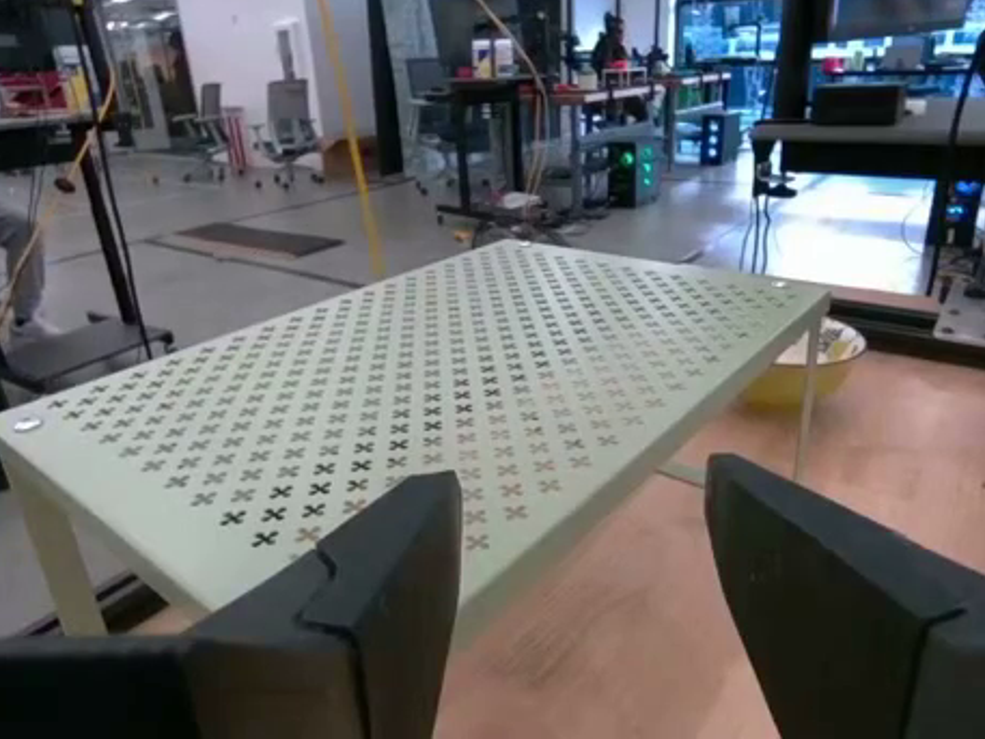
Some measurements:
<question>How much approach distance remains between the fingertips and the yellow mini bowl at pixel (777, 391)? Reply in plain English.</question>
<answer>The forward offset of the yellow mini bowl at pixel (777, 391) from the gripper's fingertips along the tool axis is 0.365 meters.</answer>
<question>How far must I translate sideways so my jaws align with the yellow mini bowl at pixel (777, 391)? Reply in plain English.</question>
<answer>For the fingers to line up with the yellow mini bowl at pixel (777, 391), the hand should shift 0.178 meters right.</answer>
